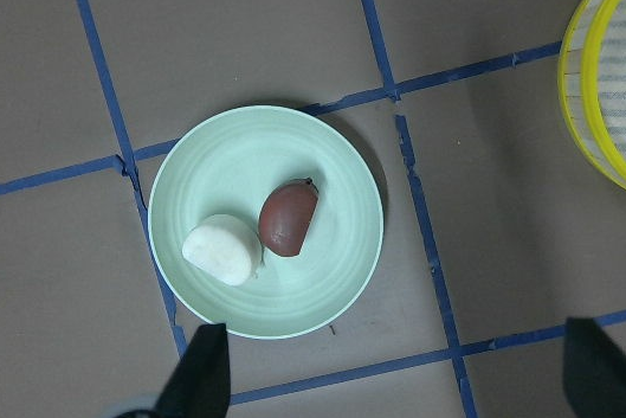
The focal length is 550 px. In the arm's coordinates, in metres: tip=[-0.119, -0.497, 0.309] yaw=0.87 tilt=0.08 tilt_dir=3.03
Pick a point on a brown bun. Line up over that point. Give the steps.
Brown bun: pixel (289, 217)
Where the gripper would land: (384, 187)
Error right in the image ≈ -0.078 m
Error up in the image ≈ -0.018 m
Image right, in the arm's axes = (cos(yaw), sin(yaw)) = (cos(0.87), sin(0.87)) = (0.645, 0.764)
Image up, in the arm's axes = (-sin(yaw), cos(yaw)) = (-0.764, 0.645)
Move = error right × image right + error up × image up = -0.078 × (0.645, 0.764) + (-0.018) × (-0.764, 0.645) = (-0.037, -0.071) m
New position = tip + move = (-0.119, -0.497) + (-0.037, -0.071) = (-0.156, -0.568) m
Length of the move = √((-0.037)² + (-0.071)²) = 0.080 m
Lined up to begin with (within 0.02 m)? 0.080 ≥ 0.02, so no
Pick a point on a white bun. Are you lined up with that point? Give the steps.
White bun: pixel (224, 250)
Where the gripper would land: (384, 187)
Error right in the image ≈ -0.134 m
Error up in the image ≈ -0.045 m
Image right, in the arm's axes = (cos(yaw), sin(yaw)) = (cos(0.87), sin(0.87)) = (0.645, 0.764)
Image up, in the arm's axes = (-sin(yaw), cos(yaw)) = (-0.764, 0.645)
Move = error right × image right + error up × image up = -0.134 × (0.645, 0.764) + (-0.045) × (-0.764, 0.645) = (-0.052, -0.131) m
New position = tip + move = (-0.119, -0.497) + (-0.052, -0.131) = (-0.171, -0.628) m
Length of the move = √((-0.052)² + (-0.131)²) = 0.141 m
Lined up (within 0.02 m)? 0.141 ≥ 0.02, so no
